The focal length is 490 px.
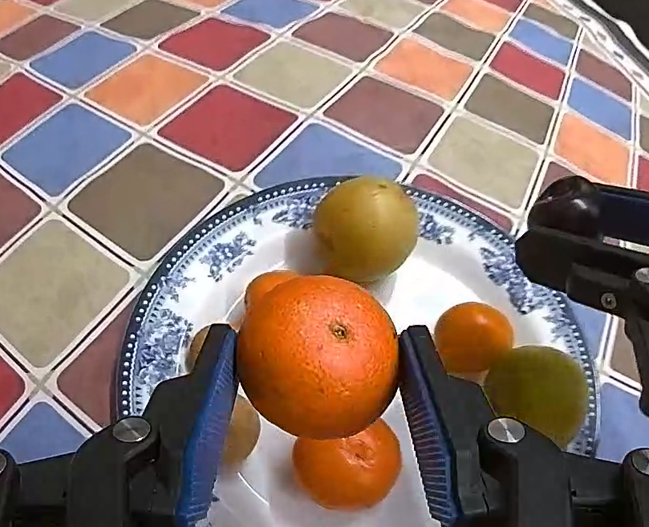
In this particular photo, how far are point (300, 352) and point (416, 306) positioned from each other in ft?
0.46

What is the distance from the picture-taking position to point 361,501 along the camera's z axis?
0.16 m

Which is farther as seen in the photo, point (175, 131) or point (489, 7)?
point (489, 7)

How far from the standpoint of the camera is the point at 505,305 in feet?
0.79

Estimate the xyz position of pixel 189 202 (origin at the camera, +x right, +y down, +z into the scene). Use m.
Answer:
(-0.074, -0.033, 0.263)

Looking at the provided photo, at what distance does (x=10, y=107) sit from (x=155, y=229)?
0.17 meters

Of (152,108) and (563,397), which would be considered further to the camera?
(152,108)

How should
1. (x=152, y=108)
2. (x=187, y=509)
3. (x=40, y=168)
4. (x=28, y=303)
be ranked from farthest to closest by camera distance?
(x=152, y=108) → (x=40, y=168) → (x=28, y=303) → (x=187, y=509)

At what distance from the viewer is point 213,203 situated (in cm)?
26.4

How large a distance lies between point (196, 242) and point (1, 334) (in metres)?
0.11

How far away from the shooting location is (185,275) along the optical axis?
22.4cm

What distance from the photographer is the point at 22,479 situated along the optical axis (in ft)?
0.23

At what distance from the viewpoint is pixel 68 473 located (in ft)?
0.24

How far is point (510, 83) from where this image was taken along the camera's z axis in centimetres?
37.6

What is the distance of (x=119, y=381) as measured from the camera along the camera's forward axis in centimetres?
18.9

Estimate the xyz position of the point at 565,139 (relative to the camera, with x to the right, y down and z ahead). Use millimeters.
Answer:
(187, -92, 341)

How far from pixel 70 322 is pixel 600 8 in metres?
0.72

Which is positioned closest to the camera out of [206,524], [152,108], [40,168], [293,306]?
[293,306]

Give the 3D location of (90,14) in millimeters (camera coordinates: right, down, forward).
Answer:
(-214, -221, 369)

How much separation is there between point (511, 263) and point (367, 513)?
14.7 centimetres

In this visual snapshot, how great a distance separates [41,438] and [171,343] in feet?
0.25

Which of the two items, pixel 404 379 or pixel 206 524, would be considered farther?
pixel 206 524

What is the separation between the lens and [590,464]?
76 mm
